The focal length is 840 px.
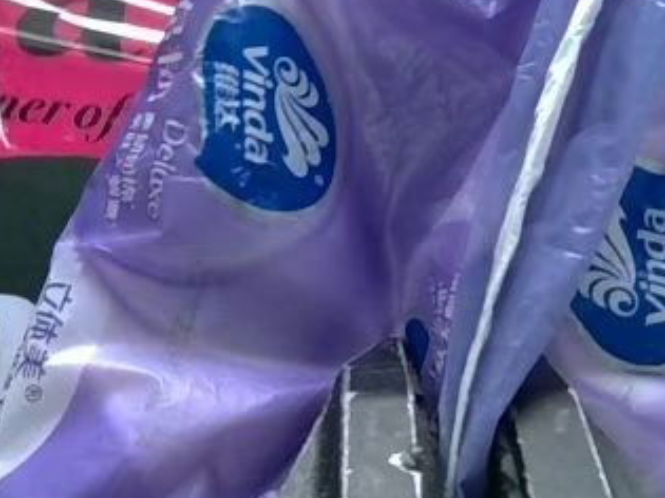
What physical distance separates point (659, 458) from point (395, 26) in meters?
0.067

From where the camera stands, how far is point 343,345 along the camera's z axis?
0.355 ft

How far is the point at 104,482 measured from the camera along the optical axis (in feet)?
0.304

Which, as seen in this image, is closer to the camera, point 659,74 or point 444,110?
point 659,74

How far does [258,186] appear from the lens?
108mm

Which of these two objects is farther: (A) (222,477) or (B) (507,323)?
(A) (222,477)

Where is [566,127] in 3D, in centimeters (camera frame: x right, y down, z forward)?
(2.3, -1.2, 8.0)

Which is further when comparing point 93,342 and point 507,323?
point 93,342

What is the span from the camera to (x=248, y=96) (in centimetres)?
11.0

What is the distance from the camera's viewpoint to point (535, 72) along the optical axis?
81mm

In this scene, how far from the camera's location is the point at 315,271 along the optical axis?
10.9 centimetres

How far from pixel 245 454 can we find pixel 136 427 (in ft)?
0.044

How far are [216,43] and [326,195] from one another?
0.082ft

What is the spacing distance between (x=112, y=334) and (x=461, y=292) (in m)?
0.046

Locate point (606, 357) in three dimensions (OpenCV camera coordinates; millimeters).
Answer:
(32, 13, 95)

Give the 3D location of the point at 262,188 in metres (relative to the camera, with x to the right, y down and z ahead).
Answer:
(-0.009, -0.008, 0.108)

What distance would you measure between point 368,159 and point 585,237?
1.88 inches

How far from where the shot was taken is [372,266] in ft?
0.370

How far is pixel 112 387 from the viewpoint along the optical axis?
9.8 cm

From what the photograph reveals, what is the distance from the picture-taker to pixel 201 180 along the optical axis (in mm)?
106

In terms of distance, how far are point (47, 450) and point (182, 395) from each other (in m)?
0.016
